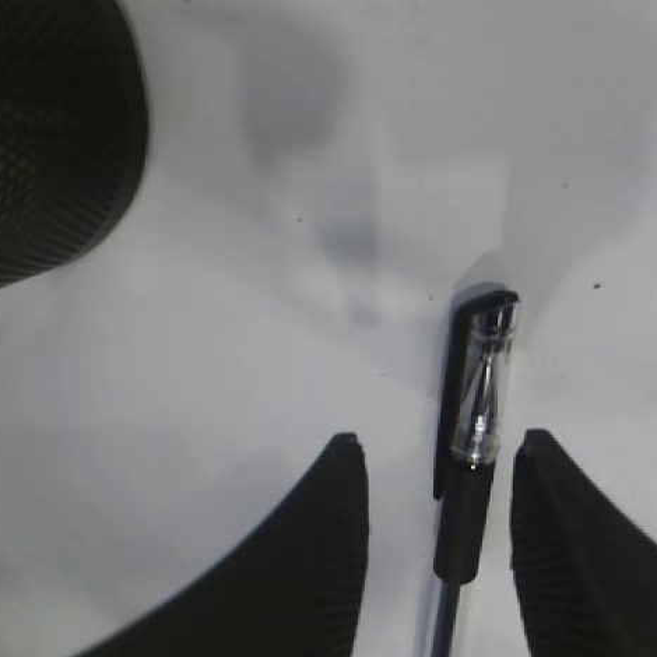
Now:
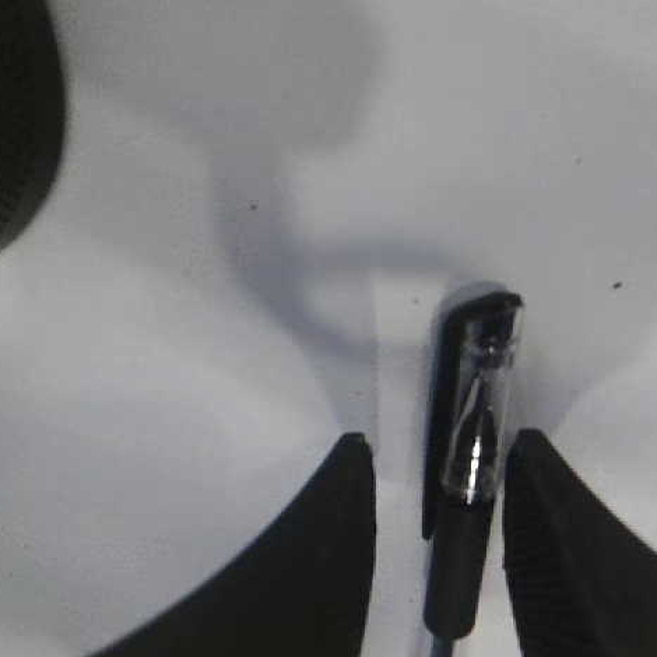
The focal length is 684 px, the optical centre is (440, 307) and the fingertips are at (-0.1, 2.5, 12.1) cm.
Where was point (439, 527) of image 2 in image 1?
[448, 487]
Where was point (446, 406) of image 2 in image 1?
[455, 384]
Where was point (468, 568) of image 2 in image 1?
[473, 524]
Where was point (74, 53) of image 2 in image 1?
[155, 85]
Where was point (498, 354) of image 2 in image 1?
[498, 340]
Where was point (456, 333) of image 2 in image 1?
[464, 323]
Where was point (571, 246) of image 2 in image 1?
[558, 252]
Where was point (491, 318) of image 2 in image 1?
[493, 311]
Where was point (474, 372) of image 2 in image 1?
[479, 356]
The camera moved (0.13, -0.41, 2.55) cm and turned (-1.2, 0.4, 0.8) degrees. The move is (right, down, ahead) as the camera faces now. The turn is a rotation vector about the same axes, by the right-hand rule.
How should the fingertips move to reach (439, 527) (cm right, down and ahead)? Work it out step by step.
Match in image 1: (448, 487)
Lens distortion: small
With the camera's turn undone = (448, 487) rotated by (1.2, -0.4, -0.8) degrees = (446, 472)
Disparity in y = 472 - 527 = -55 px
Pixels from centre = 472 - 307 = 165 px
Depth = (focal length · move down - pixels from centre · move ahead) / disparity = (684 · (-0.41) - 165 · 2.55) / (-55) = (-280.44 - 420.75) / (-55) = -701.19 / (-55) = 12.7 cm
Right of the camera = (x - centre x) · depth / focal length = (439 - 440) · 12.7 / 684 = 0.0 cm
Down from the camera = (y - centre y) · depth / focal length = (527 - 307) · 12.7 / 684 = 4.1 cm
Offset = (right, down, depth) - fingertips = (0.0, 4.1, 12.7) - (-0.1, 2.5, 12.1) = (0.1, 1.6, 0.6) cm
Between the fingers? maybe
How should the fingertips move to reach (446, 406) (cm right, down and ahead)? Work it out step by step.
Match in image 1: (455, 384)
Lens distortion: small
With the camera's turn undone = (455, 384) rotated by (1.2, -0.4, -0.8) degrees = (451, 369)
Disparity in y = 369 - 406 = -37 px
Pixels from centre = 369 - 307 = 62 px
Depth = (focal length · move down - pixels from centre · move ahead) / disparity = (684 · (-0.41) - 62 · 2.55) / (-37) = (-280.44 - 158.1) / (-37) = -438.54 / (-37) = 11.9 cm
Right of the camera = (x - centre x) · depth / focal length = (446 - 440) · 11.9 / 684 = 0.1 cm
Down from the camera = (y - centre y) · depth / focal length = (406 - 307) · 11.9 / 684 = 1.7 cm
Offset = (right, down, depth) - fingertips = (0.1, 1.7, 11.9) - (-0.1, 2.5, 12.1) = (0.2, -0.8, -0.2) cm
Between the fingers? yes
